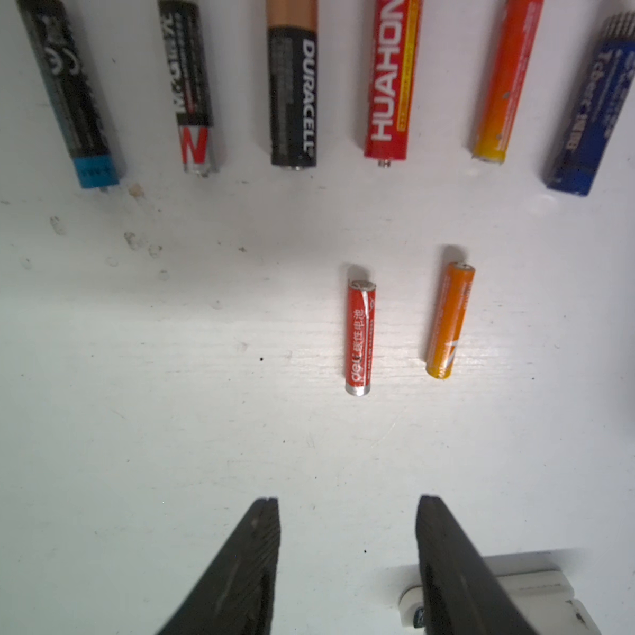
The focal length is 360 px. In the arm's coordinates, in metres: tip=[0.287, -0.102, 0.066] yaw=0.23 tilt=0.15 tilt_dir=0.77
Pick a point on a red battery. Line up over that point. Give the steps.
Red battery: pixel (360, 336)
Where the gripper would land: (334, 386)
Error right in the picture ≈ 0.009 m
Error up in the picture ≈ 0.026 m
Picture right, in the arm's axes = (cos(yaw), sin(yaw)) = (cos(0.23), sin(0.23)) = (0.974, 0.228)
Picture up, in the arm's axes = (-sin(yaw), cos(yaw)) = (-0.228, 0.974)
Move = error right × picture right + error up × picture up = 0.009 × (0.974, 0.228) + 0.026 × (-0.228, 0.974) = (0.003, 0.027) m
Goal = tip + move = (0.287, -0.102) + (0.003, 0.027) = (0.290, -0.075) m
Distance to move = √(0.003² + 0.027²) = 0.027 m
Already lined up (within 0.02 m)? 0.027 ≥ 0.02, so no
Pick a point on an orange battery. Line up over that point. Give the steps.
Orange battery: pixel (449, 320)
Where the gripper would land: (334, 386)
Error right in the picture ≈ 0.043 m
Error up in the picture ≈ 0.030 m
Picture right, in the arm's axes = (cos(yaw), sin(yaw)) = (cos(0.23), sin(0.23)) = (0.974, 0.228)
Picture up, in the arm's axes = (-sin(yaw), cos(yaw)) = (-0.228, 0.974)
Move = error right × picture right + error up × picture up = 0.043 × (0.974, 0.228) + 0.030 × (-0.228, 0.974) = (0.035, 0.039) m
Goal = tip + move = (0.287, -0.102) + (0.035, 0.039) = (0.322, -0.063) m
Distance to move = √(0.035² + 0.039²) = 0.052 m
Already lined up (within 0.02 m)? 0.052 ≥ 0.02, so no
